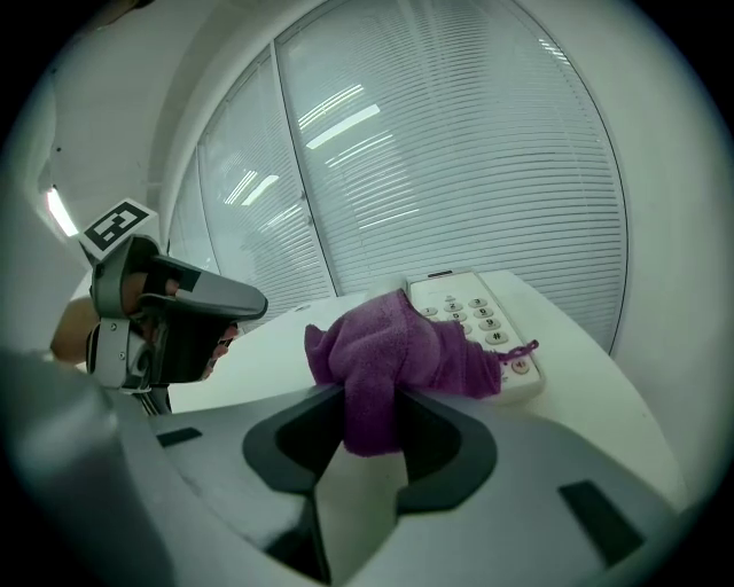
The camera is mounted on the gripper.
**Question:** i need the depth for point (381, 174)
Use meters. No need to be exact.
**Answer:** Around 0.49 meters

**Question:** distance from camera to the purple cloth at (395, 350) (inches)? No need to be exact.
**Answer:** Around 4 inches

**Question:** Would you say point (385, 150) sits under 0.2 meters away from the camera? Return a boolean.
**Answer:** False

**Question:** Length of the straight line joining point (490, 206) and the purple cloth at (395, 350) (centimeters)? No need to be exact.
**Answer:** Around 53 centimeters

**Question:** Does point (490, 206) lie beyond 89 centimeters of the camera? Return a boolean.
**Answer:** False

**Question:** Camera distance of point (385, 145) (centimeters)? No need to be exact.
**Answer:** Around 45 centimeters

